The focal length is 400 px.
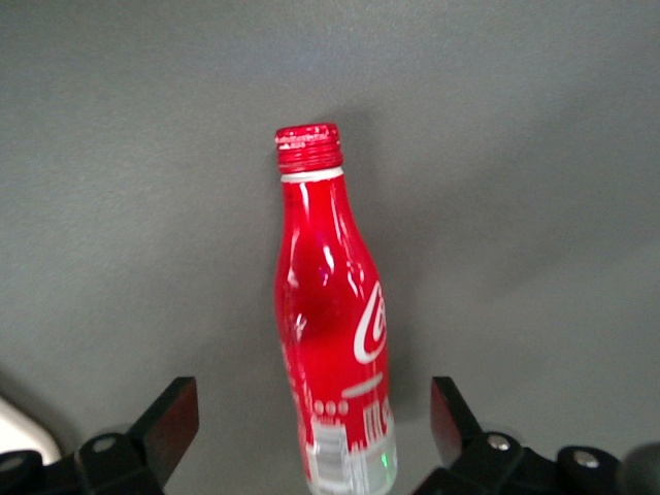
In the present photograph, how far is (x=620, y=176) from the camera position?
0.663ft

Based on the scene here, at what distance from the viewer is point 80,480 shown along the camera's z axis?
8.5 cm

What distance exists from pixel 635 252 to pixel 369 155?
0.16 metres

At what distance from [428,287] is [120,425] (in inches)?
7.70

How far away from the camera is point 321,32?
177 mm

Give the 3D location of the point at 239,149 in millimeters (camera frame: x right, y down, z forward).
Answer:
(-46, -47, 190)

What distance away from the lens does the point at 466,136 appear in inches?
7.59

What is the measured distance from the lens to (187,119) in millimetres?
185

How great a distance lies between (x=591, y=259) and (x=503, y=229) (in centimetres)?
5.4

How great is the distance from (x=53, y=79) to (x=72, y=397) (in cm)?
16.9

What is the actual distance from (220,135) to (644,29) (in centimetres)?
20.3

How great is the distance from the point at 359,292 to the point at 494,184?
3.70 inches

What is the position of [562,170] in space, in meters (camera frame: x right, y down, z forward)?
(0.115, -0.039, 0.200)

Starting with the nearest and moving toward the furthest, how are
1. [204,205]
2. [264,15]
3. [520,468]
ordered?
[520,468] < [264,15] < [204,205]

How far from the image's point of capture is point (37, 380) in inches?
8.67

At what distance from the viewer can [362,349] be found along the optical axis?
167 mm

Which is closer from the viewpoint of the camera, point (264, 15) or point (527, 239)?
point (264, 15)

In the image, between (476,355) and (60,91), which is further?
(476,355)

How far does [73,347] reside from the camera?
216 mm

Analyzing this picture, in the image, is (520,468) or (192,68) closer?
(520,468)

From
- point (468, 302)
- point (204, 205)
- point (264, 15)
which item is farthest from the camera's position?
point (468, 302)

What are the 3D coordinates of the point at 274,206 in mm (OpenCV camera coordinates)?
(-30, -21, 199)

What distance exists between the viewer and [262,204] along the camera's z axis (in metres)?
0.20
